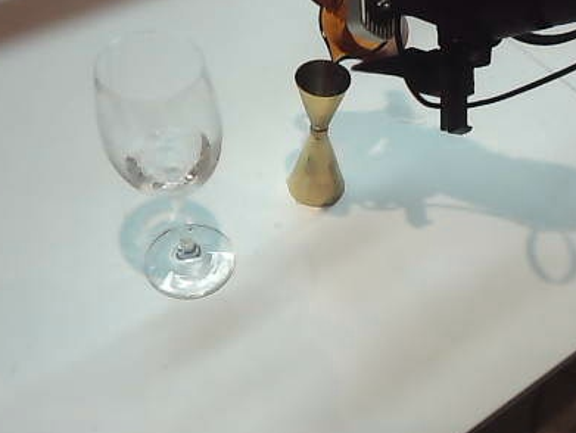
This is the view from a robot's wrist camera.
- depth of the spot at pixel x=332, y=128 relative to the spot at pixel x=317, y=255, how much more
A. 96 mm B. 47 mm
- A
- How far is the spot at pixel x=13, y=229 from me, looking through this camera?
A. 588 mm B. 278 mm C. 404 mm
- A
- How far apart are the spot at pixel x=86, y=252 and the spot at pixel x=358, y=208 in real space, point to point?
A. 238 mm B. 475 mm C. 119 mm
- A
